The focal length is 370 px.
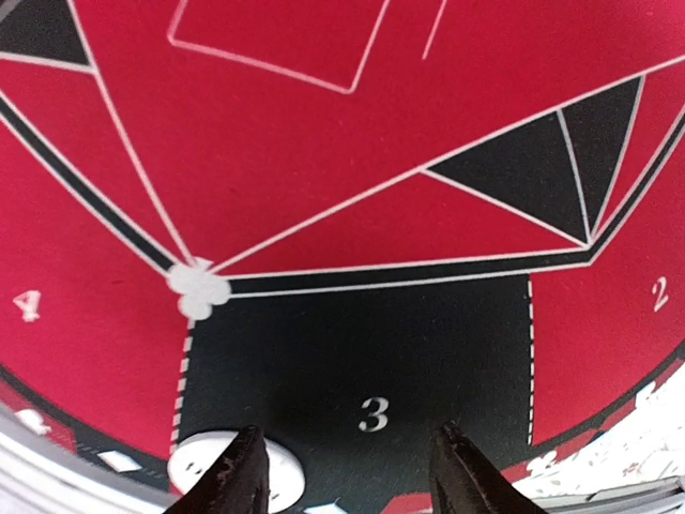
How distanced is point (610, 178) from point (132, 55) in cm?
13.4

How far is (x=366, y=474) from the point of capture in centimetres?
11.3

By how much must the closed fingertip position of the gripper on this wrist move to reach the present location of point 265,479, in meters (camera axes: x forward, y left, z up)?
(0.001, 0.025, -0.016)

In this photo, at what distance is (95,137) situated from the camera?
7.3 cm

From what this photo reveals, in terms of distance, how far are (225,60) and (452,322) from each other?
0.088 m

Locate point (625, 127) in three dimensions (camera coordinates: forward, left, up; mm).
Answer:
(83, -85, 38)

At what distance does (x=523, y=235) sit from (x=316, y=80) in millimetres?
66

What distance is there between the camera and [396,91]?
0.077 m

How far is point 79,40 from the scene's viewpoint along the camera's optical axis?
64 mm

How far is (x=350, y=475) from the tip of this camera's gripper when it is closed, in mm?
32

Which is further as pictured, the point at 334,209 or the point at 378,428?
the point at 378,428

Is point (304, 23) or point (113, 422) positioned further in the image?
point (113, 422)

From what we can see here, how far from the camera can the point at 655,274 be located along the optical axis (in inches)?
3.97

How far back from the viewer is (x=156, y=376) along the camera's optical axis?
9.4 centimetres

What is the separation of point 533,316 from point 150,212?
110 millimetres

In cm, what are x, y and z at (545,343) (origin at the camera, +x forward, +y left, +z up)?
(10.3, -6.5, -2.9)

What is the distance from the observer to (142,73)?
7.0 centimetres

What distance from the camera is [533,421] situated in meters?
0.115

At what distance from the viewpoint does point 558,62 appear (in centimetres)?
7.6

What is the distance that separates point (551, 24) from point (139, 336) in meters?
0.142

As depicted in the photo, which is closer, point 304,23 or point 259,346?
point 304,23

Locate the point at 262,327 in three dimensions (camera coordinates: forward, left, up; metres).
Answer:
(0.092, 0.021, -0.019)

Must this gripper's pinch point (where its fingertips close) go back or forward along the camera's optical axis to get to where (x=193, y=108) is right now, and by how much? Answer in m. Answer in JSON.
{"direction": "back", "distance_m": 0.019}

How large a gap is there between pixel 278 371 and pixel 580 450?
147 millimetres

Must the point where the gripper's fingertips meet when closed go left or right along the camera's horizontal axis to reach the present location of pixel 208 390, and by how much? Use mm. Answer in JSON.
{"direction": "left", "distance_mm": 41}
